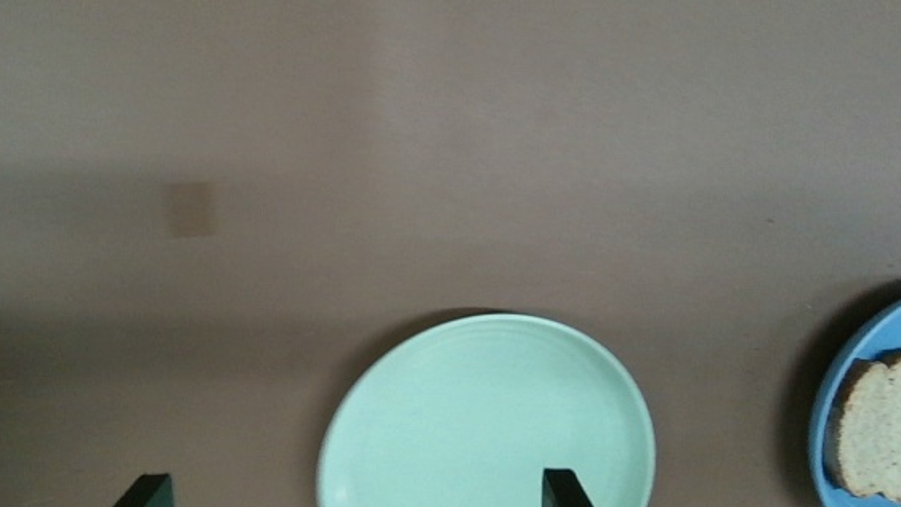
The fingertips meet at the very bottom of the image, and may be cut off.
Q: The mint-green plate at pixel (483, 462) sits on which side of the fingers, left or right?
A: Right.
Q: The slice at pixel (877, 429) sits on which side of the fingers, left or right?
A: Right.
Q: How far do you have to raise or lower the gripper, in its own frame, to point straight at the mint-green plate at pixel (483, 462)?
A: Down by 3 inches.
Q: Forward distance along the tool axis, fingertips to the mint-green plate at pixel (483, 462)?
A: 8 inches.
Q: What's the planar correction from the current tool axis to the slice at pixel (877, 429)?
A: Right by 13 inches, down by 3 inches.
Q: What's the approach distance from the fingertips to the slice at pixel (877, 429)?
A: 9 inches.
